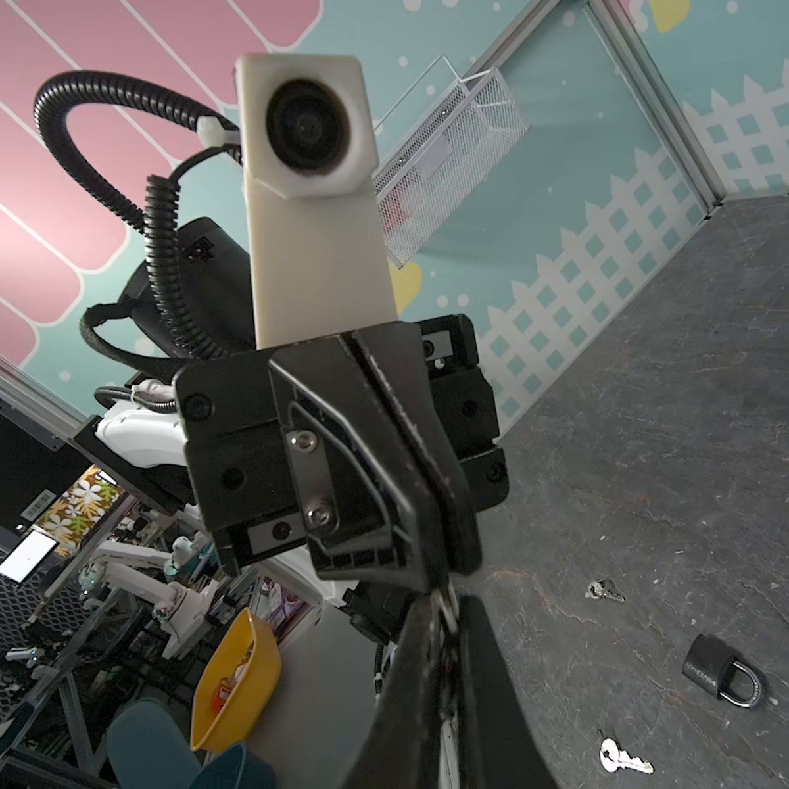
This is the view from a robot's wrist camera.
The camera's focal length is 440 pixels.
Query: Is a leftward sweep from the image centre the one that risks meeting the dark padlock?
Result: no
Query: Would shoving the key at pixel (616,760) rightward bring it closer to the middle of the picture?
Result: no
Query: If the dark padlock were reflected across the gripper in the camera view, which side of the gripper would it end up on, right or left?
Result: left
